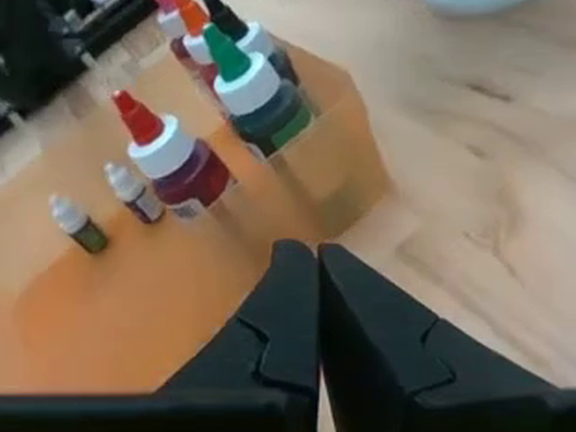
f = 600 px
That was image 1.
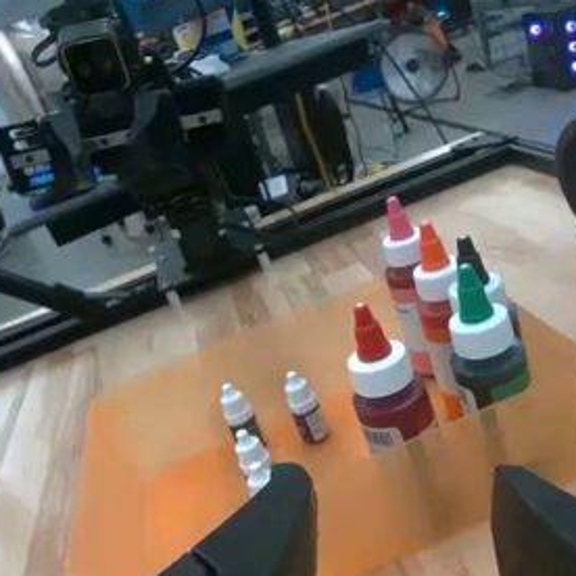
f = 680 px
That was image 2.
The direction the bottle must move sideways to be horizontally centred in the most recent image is left.
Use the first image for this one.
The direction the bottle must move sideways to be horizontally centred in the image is right.
